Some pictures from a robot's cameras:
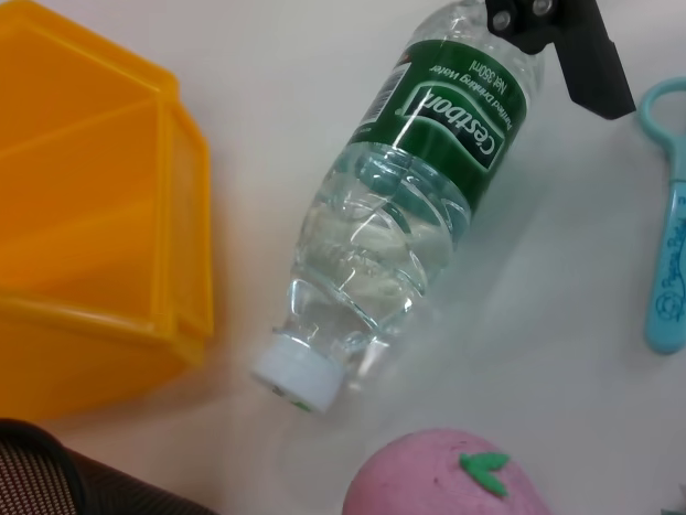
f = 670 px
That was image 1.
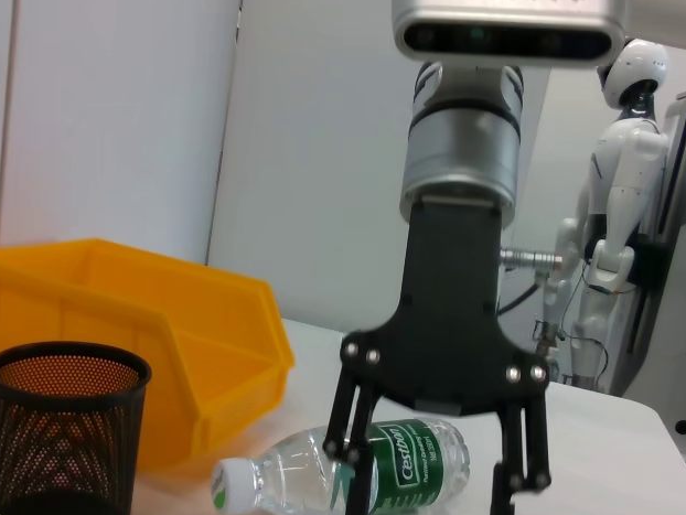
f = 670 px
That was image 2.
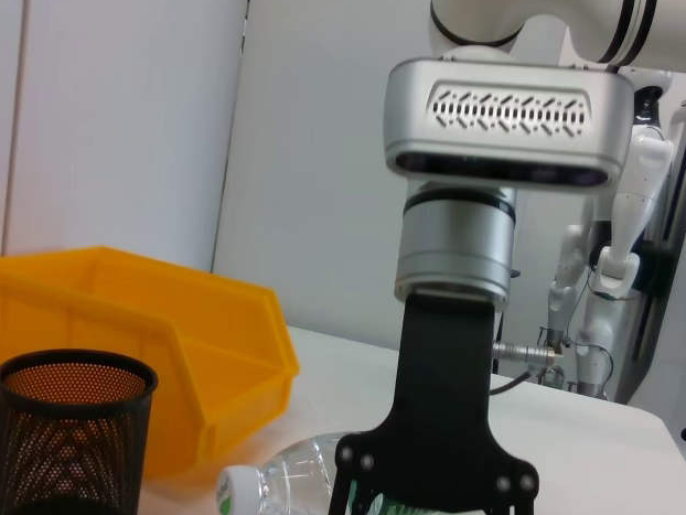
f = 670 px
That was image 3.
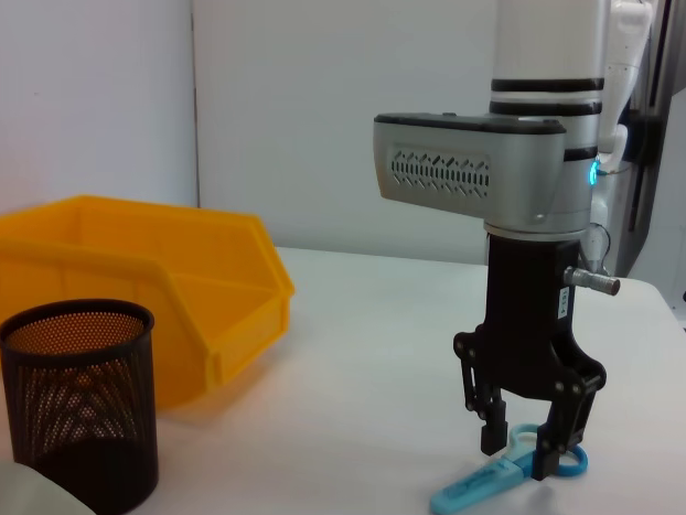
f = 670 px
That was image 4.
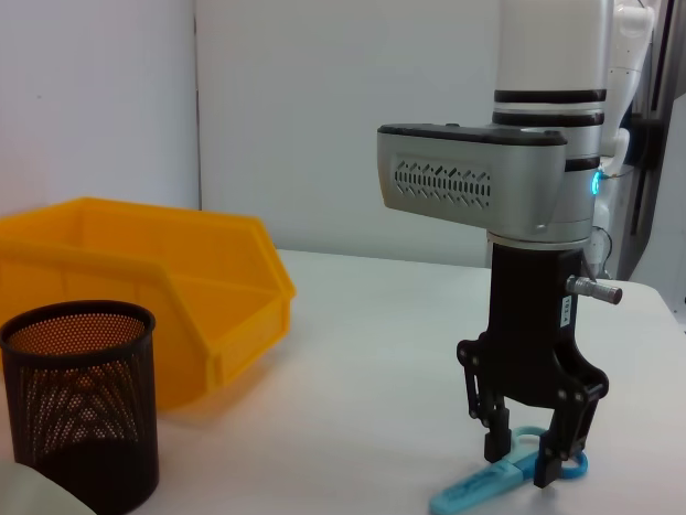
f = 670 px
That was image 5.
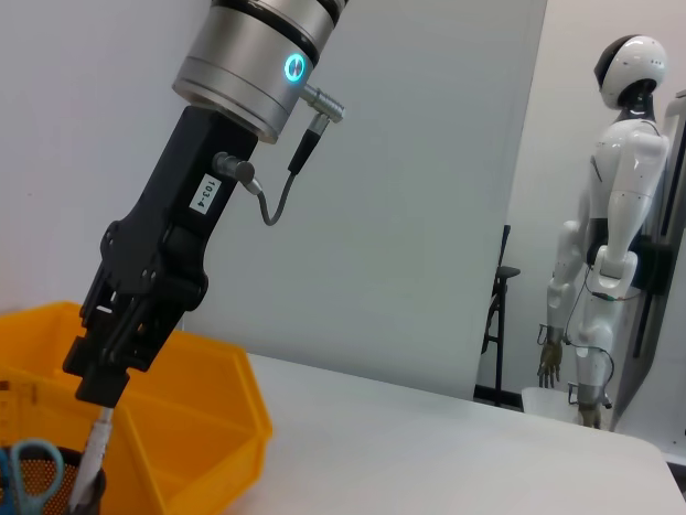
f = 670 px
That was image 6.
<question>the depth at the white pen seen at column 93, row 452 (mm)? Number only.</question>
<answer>348</answer>
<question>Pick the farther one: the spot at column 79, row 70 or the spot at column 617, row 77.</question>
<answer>spot at column 617, row 77</answer>
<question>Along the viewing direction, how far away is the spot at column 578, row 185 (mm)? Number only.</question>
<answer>2594</answer>
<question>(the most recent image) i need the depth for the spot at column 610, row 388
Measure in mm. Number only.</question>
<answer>1938</answer>
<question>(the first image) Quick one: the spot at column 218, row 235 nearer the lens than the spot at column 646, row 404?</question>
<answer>no</answer>
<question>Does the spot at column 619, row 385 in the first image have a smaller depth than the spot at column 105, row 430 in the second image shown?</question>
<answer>yes</answer>
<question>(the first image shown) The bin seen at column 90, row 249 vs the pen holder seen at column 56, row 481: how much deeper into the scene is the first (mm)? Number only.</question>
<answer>177</answer>
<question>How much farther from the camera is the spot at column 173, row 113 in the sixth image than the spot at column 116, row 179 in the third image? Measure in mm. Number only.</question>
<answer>101</answer>
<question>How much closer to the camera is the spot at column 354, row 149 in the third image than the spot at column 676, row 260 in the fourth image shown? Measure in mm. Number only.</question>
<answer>1095</answer>
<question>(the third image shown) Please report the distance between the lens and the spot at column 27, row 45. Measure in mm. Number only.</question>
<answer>517</answer>
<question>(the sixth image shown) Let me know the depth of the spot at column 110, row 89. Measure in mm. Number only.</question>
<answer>642</answer>
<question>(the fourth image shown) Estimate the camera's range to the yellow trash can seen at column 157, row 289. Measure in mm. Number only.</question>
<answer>444</answer>
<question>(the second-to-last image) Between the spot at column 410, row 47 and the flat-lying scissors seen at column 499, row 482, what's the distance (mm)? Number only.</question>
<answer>565</answer>
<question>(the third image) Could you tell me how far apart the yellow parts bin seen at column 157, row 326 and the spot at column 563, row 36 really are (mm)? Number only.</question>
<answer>594</answer>
